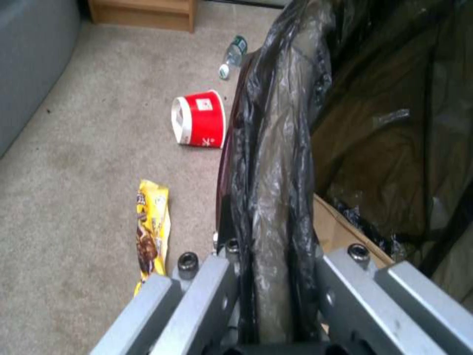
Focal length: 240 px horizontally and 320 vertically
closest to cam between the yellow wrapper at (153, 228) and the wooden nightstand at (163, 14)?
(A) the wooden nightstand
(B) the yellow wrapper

(B) the yellow wrapper

